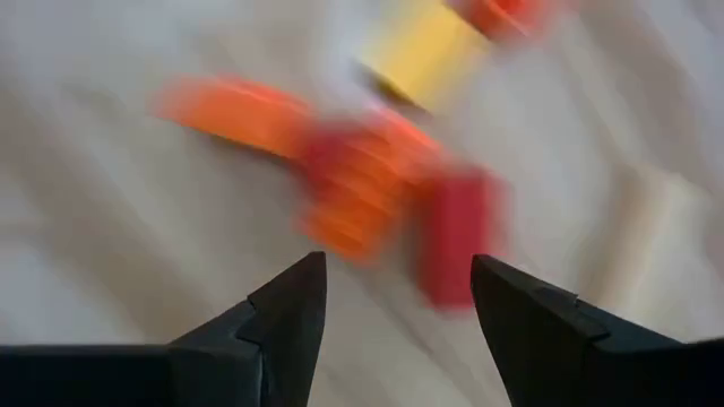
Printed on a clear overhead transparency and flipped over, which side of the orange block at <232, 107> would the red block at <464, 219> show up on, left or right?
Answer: Left.
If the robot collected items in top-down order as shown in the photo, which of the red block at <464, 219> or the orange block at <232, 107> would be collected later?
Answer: The red block.
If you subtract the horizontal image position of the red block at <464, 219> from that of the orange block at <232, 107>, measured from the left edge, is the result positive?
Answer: No.
